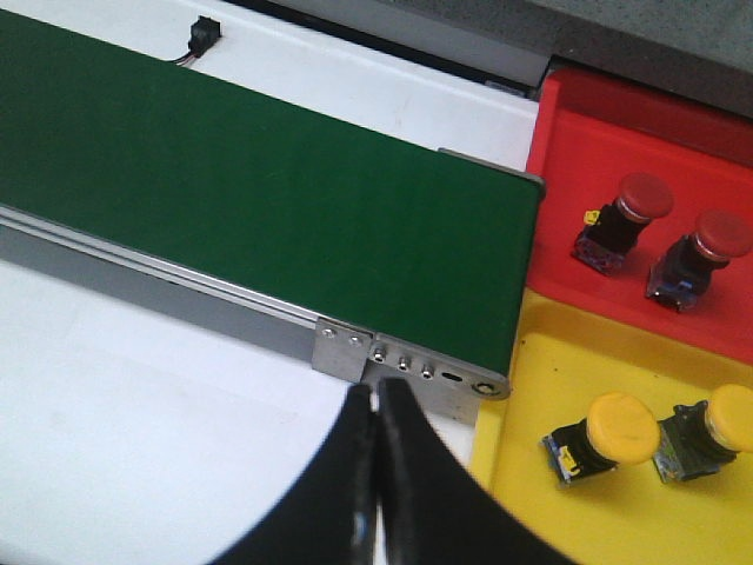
Does the right side of the frame lie nearer to the yellow tray near (x=620, y=517) than the left side does? Answer: Yes.
Would the yellow tray near (x=620, y=517) appear on the left or right if this photo were shown unmirrored? Answer: Right.
